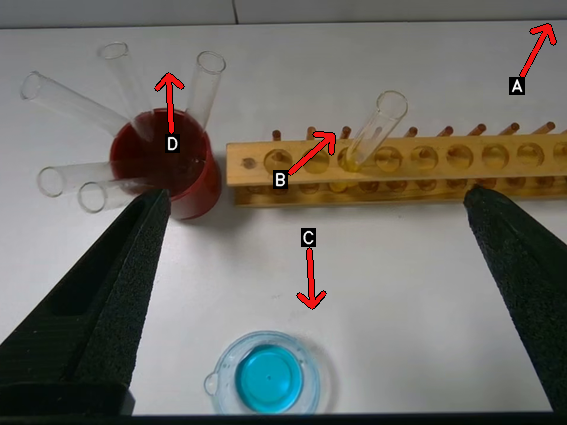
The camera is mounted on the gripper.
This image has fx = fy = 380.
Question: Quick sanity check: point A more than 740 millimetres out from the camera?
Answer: no

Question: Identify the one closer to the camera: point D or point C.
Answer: point C

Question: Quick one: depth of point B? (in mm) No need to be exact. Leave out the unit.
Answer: 411

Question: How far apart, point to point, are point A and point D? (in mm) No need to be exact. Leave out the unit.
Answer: 451

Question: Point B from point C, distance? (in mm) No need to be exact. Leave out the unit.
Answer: 181

